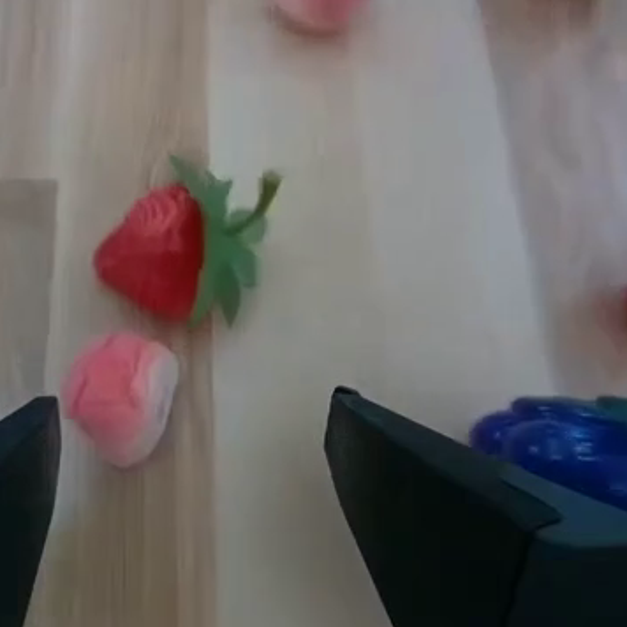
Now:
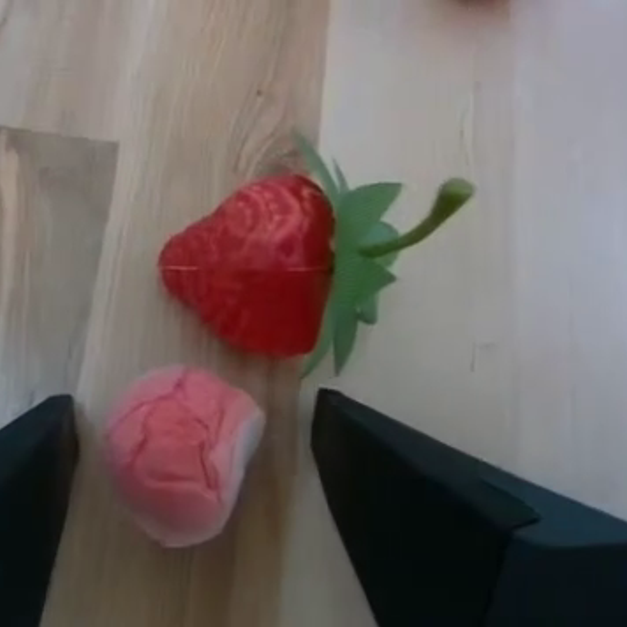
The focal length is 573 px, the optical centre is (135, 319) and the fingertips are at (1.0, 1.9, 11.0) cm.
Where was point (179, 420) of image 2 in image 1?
[108, 364]
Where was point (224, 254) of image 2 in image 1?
[131, 247]
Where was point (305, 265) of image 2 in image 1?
[184, 246]
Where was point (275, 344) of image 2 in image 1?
[173, 306]
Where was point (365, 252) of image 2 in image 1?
[228, 232]
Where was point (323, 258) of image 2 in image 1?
[196, 240]
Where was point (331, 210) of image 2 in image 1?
[199, 206]
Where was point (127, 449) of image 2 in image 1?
[75, 390]
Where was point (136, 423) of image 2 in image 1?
[79, 371]
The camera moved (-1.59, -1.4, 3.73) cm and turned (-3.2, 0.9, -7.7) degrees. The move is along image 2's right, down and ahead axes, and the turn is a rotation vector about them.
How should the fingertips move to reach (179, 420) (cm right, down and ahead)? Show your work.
Same point in image 1: (108, 364)
Lens distortion: small
Without the rotation = (108, 364) rotated by (3.2, -0.9, 7.7) degrees = (95, 327)
Shift in y = 327 − 420 = -93 px
Pixels from centre = 327 − 319 = 8 px
Depth = (focal length × move down − pixels from centre × move ahead) / shift = (573 × (-1.4) − 8 × 3.73) / (-93) = (-802.2 − 29.84) / (-93) = -832.04 / (-93) = 8.9 cm
Right of the camera = (x − centre x) × depth / focal length = (179 − 135) × 8.9 / 573 = 0.7 cm
Down from the camera = (y − centre y) × depth / focal length = (420 − 319) × 8.9 / 573 = 1.6 cm
Offset = (right, down, depth) − fingertips = (0.7, 1.6, 8.9) − (1.0, 1.9, 11.0) = (-0.3, -0.3, -2.1) cm
Would closing now pinch that exact spot? yes
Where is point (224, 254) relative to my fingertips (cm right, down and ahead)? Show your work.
Same point in image 1: (131, 247)
Lens distortion: small
Without the rotation = (131, 247) rotated by (3.2, -0.9, 7.7) degrees = (134, 214)
Shift in x = 134 − 224 = -90 px
Pixels from centre = 134 − 135 = -1 px
Depth = (focal length × move right − pixels from centre × move ahead) / shift = (573 × (-1.59) − (-1) × 3.73) / (-90) = (-911.07 − (-3.73)) / (-90) = -907.34 / (-90) = 10.1 cm
Right of the camera = (x − centre x) × depth / focal length = (224 − 135) × 10.1 / 573 = 1.6 cm
Down from the camera = (y − centre y) × depth / focal length = (254 − 319) × 10.1 / 573 = -1.1 cm
Offset = (right, down, depth) − fingertips = (1.6, -1.1, 10.1) − (1.0, 1.9, 11.0) = (0.6, -3.0, -0.9) cm
Would closing now pinch that exact spot? no
